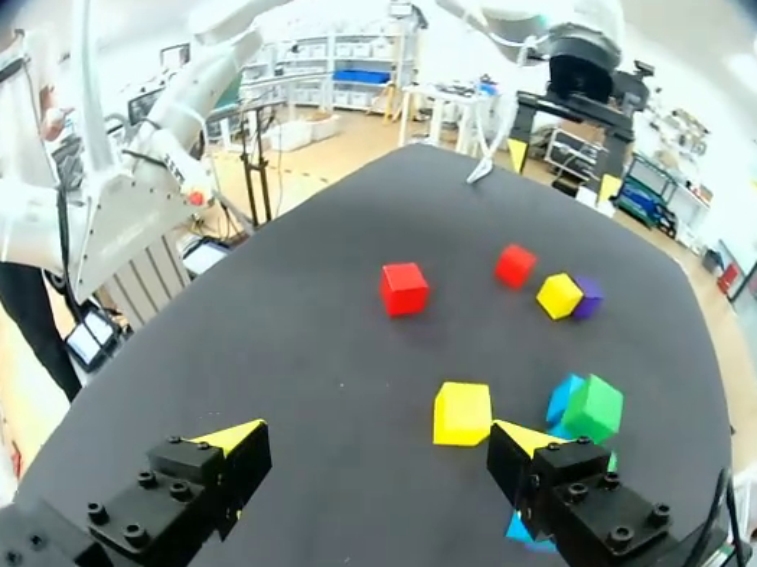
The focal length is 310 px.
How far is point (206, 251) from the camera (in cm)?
90.8
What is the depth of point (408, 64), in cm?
298.8
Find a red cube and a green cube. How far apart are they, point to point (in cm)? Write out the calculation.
Red cube: pixel (404, 289), depth ≈ 23.4 cm
Green cube: pixel (593, 411), depth ≈ 14.3 cm
Offset across the image ≈ 13.3 cm
Depth offset = 23.4 - 14.3 = 9.1 cm
Straight-line distance = √(offset across the image² + depth offset²) = √(13.3² + 9.1²) = 16.1 cm
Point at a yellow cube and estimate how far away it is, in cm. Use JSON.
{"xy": [462, 404], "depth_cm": 17.3}
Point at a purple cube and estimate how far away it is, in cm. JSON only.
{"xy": [590, 303], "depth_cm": 26.5}
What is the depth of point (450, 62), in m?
2.840
